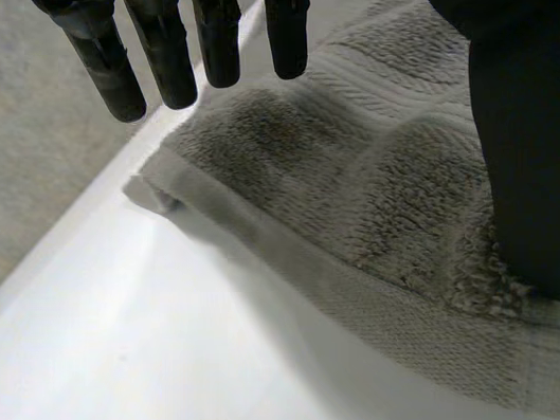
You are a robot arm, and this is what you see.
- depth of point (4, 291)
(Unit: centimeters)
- Maybe 53.2 cm.
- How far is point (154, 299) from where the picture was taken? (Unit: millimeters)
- Close to 227 mm.
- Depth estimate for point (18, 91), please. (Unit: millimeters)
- Approximately 541 mm.
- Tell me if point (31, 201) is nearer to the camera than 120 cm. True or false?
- true
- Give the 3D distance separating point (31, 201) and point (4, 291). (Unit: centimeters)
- Looks like 12.3 cm.
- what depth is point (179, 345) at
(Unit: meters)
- About 0.187 m.
